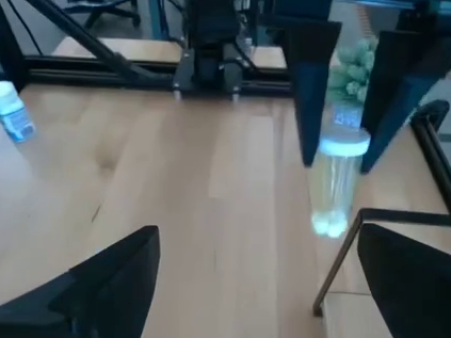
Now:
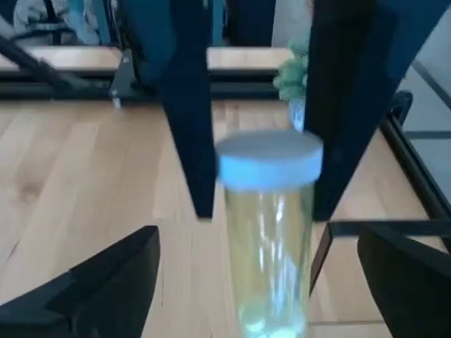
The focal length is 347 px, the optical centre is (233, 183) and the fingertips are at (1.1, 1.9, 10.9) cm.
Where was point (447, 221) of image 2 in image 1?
out of view
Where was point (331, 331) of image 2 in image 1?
[353, 299]
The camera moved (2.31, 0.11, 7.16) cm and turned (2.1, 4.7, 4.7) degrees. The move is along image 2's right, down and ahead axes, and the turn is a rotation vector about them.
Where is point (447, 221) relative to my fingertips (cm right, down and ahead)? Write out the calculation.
In image 1: out of view, so can't triangulate
Depth by eye ~ 18.3 cm
Right of the camera = (x - centre x) * depth / focal length = (447 - 233) * 18.3 / 347 = 11.3 cm
Down from the camera = (y - centre y) * depth / focal length = (221 - 183) * 18.3 / 347 = 2.0 cm
Offset = (right, down, depth) - fingertips = (11.3, 2.0, 18.3) - (1.1, 1.9, 10.9) = (10.2, 0.1, 7.4) cm
Between the fingers? no
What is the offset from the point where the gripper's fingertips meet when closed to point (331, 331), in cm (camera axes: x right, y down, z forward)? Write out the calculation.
In image 1: (353, 299)
Lens distortion: small
With the camera's turn undone = (353, 299) rotated by (-2.1, -4.7, -4.7) degrees = (333, 301)
Parallax in y = 301 - 331 = -30 px
Pixels from centre = 301 - 183 = 118 px
Depth = (focal length * move down - pixels from centre * move ahead) / parallax = (347 * 0.11 - 118 * 7.16) / (-30) = (38.17 - 844.88) / (-30) = -806.71 / (-30) = 26.9 cm
Right of the camera = (x - centre x) * depth / focal length = (331 - 233) * 26.9 / 347 = 7.6 cm
Down from the camera = (y - centre y) * depth / focal length = (331 - 183) * 26.9 / 347 = 11.5 cm
Offset = (right, down, depth) - fingertips = (7.6, 11.5, 26.9) - (1.1, 1.9, 10.9) = (6.5, 9.6, 16.0) cm
Between the fingers? no
